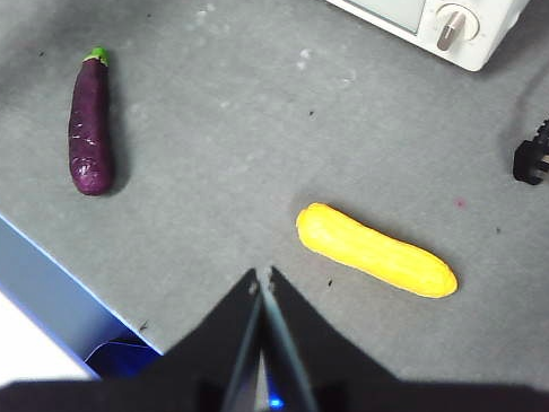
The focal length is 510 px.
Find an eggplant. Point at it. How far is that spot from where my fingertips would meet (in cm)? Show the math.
Where the fingertips would meet: pixel (262, 280), depth: about 13.4 cm
Eggplant: pixel (89, 139), depth: about 46.1 cm
Ahead = object depth - fingertip depth = 46.1 - 13.4 = 32.7 cm
Right of the fingertips: about -15.7 cm
Down from the fingertips: about -6.5 cm
Straight-line distance = sqrt(ahead^2 + right^2 + down^2) = sqrt(32.7^2 + (-15.7)^2 + (-6.5)^2) = 36.9 cm
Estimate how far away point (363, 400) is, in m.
0.06
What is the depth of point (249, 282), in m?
0.12
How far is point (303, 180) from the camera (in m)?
0.46
